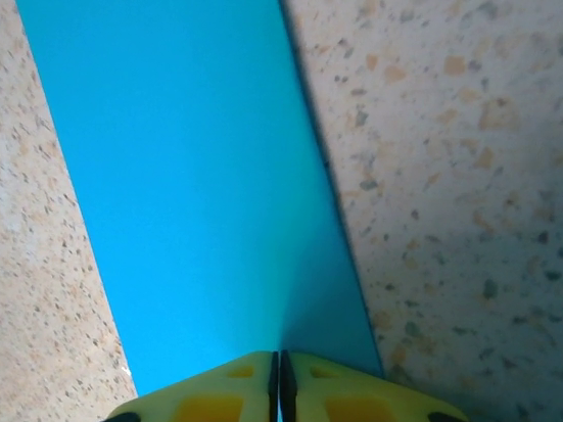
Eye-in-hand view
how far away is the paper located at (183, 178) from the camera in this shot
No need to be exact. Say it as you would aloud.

Ten centimetres

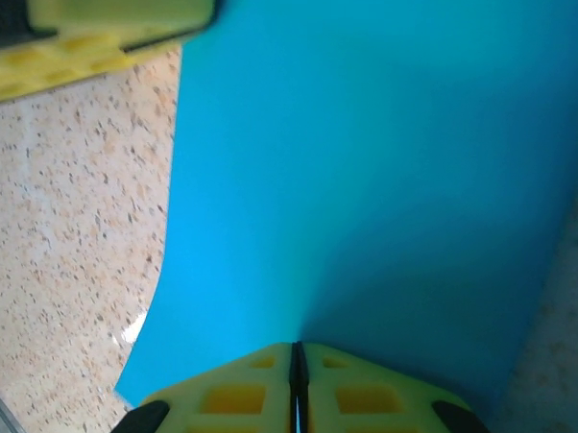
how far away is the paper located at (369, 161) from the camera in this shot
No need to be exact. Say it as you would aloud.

Eight centimetres

